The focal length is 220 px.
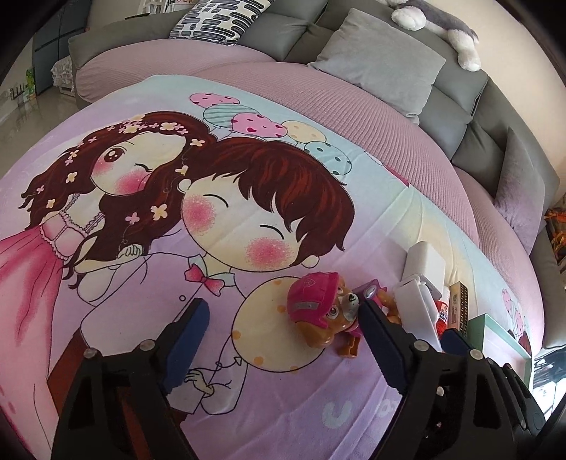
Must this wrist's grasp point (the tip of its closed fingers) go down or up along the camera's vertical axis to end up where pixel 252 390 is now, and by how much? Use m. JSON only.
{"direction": "down", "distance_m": 0.046}

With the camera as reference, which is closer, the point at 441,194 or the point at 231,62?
the point at 441,194

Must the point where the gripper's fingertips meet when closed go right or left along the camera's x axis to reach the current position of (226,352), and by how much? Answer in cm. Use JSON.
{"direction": "left", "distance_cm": 3.1}

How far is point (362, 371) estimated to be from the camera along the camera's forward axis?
0.121 metres

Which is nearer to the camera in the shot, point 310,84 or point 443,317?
point 443,317

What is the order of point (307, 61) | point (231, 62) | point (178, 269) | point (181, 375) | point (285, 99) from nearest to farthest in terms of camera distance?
point (181, 375), point (178, 269), point (285, 99), point (231, 62), point (307, 61)

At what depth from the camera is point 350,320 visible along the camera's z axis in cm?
11.1

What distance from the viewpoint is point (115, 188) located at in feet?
0.424

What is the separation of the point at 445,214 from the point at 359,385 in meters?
0.311

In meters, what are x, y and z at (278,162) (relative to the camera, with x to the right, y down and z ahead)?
(-0.004, -0.075, 0.190)

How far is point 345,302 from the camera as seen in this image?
0.366ft

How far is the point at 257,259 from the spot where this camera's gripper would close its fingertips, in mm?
31

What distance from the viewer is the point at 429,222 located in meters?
0.233

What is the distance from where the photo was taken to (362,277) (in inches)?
6.14

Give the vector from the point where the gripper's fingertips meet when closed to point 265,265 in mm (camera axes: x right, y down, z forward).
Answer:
(-10, -21, 11)

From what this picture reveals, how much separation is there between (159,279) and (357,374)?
14.1 centimetres

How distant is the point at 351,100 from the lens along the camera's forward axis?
0.415 m

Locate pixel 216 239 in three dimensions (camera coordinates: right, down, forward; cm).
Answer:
(-4.3, -0.3, 13.9)

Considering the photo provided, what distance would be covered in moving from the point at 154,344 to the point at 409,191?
1.034 ft

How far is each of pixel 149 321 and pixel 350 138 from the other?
1.131ft

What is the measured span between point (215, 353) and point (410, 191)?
11.70 inches

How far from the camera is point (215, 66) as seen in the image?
38.9cm

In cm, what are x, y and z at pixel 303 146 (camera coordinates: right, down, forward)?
(2.3, -10.5, 21.9)

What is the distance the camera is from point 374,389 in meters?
0.116

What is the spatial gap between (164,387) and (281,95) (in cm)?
42.1

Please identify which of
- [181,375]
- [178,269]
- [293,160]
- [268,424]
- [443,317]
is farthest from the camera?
[293,160]

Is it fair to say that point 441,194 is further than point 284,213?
Yes
